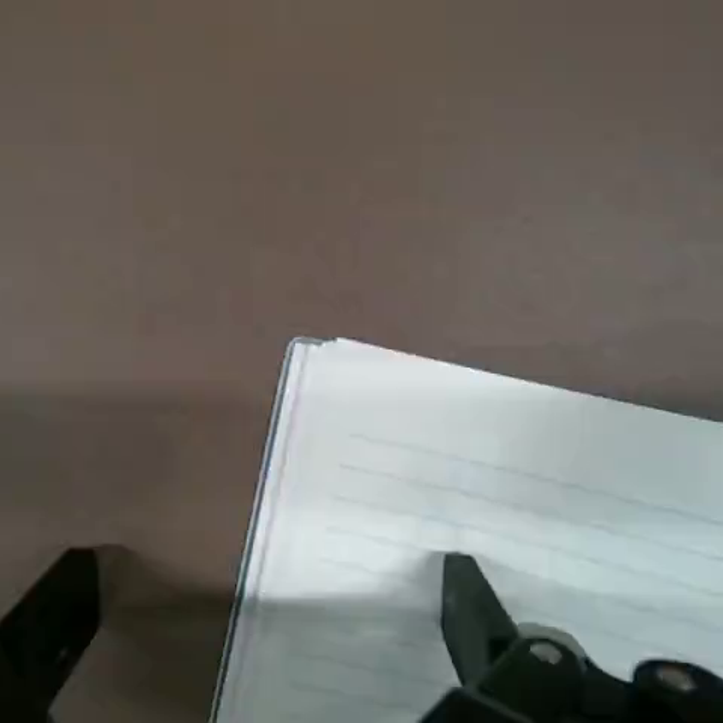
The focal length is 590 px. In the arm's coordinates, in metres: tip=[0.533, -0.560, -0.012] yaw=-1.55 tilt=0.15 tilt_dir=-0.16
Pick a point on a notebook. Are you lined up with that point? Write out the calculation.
Notebook: at (621, 523)
Where the gripper would land: (273, 559)
Offset right in the picture: about 0.084 m
Offset up in the picture: about 0.013 m
Picture right, in the arm's axes = (cos(yaw), sin(yaw)) = (cos(-1.55), sin(-1.55)) = (0.021, -1.000)
Picture up, in the arm's axes = (-sin(yaw), cos(yaw)) = (1.000, 0.021)
Move = offset right * picture right + offset up * picture up = 0.084 * (0.021, -1.000) + 0.013 * (1.000, 0.021) = (0.015, -0.084) m
New position = tip + move = (0.533, -0.560) + (0.015, -0.084) = (0.548, -0.644) m
Length of the move = sqrt(0.015^2 + (-0.084)^2) = 0.085 m
Lined up (within 0.02 m)? 0.085 >= 0.02, so no
